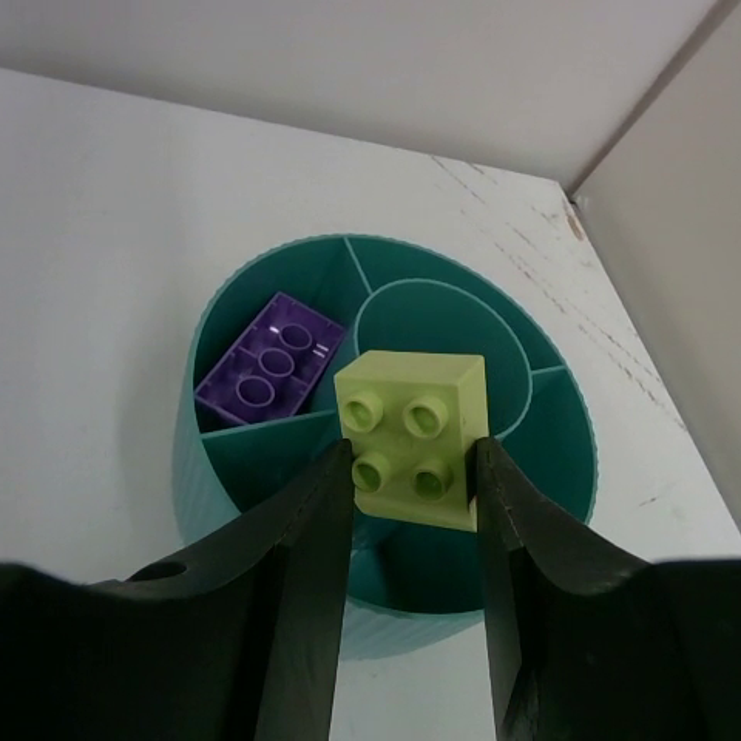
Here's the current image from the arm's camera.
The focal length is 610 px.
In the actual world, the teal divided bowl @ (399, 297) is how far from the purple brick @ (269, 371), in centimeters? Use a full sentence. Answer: The teal divided bowl @ (399, 297) and the purple brick @ (269, 371) sit about 5.4 cm from each other.
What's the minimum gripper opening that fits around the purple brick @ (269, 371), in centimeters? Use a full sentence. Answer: In reality, the purple brick @ (269, 371) is 3.3 cm wide.
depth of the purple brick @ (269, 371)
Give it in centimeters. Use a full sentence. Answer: From where the picture was taken, the purple brick @ (269, 371) is about 21.6 cm away.
